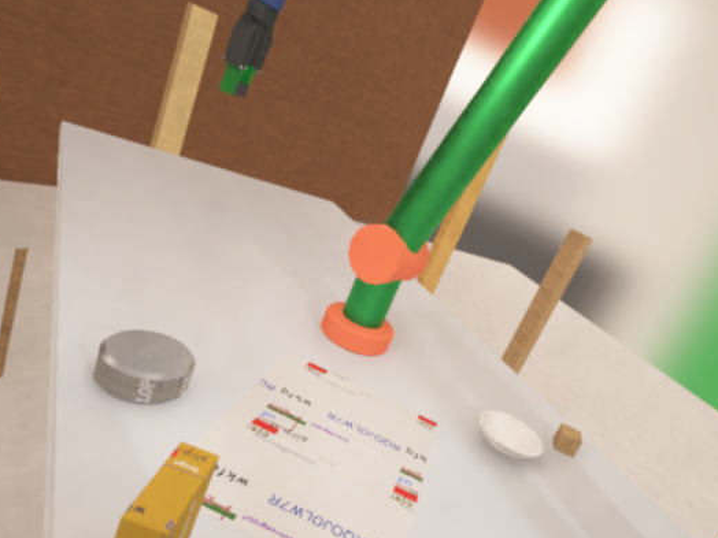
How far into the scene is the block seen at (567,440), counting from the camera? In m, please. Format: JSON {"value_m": 0.720}
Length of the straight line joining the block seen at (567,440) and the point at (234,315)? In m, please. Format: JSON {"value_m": 0.492}
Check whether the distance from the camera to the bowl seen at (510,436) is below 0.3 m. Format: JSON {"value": false}
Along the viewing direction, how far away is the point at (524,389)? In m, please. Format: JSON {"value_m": 0.890}
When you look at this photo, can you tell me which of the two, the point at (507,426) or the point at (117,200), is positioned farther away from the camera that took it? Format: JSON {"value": "point at (117,200)"}
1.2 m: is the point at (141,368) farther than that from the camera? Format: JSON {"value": false}
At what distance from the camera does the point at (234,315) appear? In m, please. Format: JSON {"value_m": 0.755}
